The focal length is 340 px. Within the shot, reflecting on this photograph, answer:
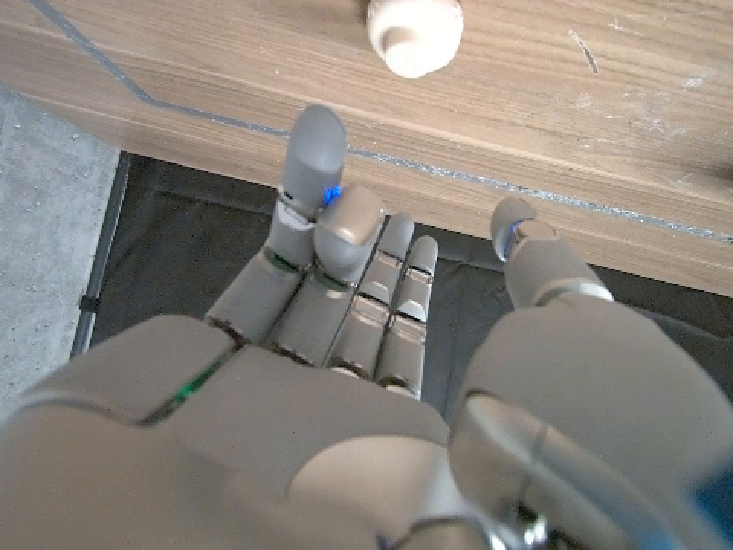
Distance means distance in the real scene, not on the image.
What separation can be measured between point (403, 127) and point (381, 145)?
0.164 ft

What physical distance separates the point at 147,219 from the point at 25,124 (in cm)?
18.9

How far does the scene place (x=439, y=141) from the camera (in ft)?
1.02

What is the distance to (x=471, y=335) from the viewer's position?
0.61 meters

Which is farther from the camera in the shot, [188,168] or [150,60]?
[188,168]

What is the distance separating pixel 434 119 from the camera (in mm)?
278

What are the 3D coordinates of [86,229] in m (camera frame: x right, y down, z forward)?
(-0.481, -0.071, 0.604)

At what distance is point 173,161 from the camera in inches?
23.41

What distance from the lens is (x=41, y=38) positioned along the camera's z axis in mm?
305

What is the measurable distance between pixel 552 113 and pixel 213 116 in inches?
12.95

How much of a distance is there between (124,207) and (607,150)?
723 millimetres

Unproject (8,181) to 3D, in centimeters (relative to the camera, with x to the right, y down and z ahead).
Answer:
(-47.7, -11.5, 47.2)

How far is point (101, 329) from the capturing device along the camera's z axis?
2.041 ft

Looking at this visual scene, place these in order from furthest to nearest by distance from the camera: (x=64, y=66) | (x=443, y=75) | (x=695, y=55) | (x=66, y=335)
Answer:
(x=66, y=335) > (x=64, y=66) > (x=443, y=75) > (x=695, y=55)

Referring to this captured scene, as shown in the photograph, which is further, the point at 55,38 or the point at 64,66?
the point at 64,66

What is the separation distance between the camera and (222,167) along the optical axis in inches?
22.10

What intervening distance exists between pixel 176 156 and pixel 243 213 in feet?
0.42

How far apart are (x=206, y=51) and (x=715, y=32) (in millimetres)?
302

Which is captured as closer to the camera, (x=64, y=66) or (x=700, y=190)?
(x=700, y=190)

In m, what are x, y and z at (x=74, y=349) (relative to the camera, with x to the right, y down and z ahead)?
(-0.519, 0.123, 0.617)

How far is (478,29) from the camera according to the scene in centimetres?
18.4

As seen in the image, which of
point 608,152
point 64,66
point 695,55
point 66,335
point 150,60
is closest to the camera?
point 695,55

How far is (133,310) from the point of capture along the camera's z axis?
620 mm
